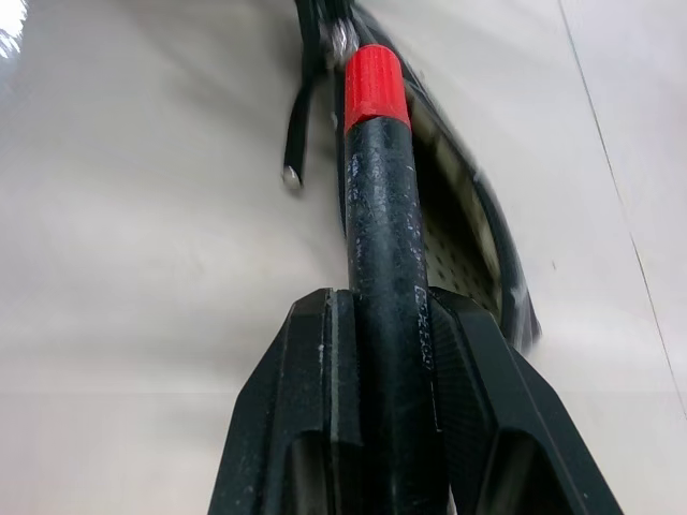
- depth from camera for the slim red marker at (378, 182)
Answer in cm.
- 9.7 centimeters
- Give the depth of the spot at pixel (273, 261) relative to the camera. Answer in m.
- 0.186 meters
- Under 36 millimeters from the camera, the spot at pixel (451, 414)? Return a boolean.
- False
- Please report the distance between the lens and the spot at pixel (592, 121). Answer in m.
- 0.318 meters
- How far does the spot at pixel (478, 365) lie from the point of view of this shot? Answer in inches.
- 2.5 inches
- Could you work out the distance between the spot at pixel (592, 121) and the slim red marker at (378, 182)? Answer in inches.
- 11.8 inches
